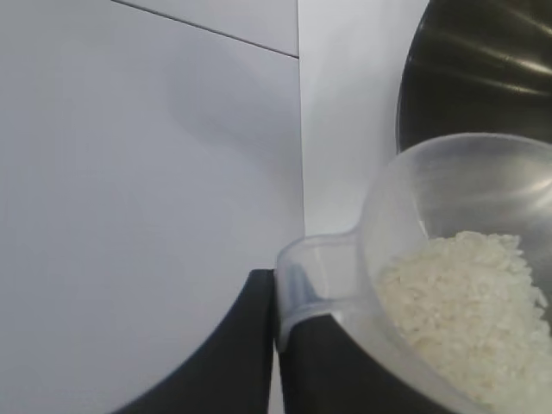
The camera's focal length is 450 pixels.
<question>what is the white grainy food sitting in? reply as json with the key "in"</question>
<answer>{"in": "clear plastic scoop"}</answer>
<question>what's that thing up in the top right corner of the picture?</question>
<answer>it's a shiny metal bowl or pot.</answer>
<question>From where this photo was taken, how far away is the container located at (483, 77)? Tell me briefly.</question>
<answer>Roughly 10.5 inches.</answer>
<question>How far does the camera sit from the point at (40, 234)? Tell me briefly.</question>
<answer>11.4 inches.</answer>
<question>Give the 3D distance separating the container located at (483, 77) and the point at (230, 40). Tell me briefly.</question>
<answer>Roughly 9.3 inches in a straight line.</answer>
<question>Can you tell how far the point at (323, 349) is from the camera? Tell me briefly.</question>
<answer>Roughly 3.1 inches from the viewpoint.</answer>
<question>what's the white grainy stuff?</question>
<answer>rice</answer>
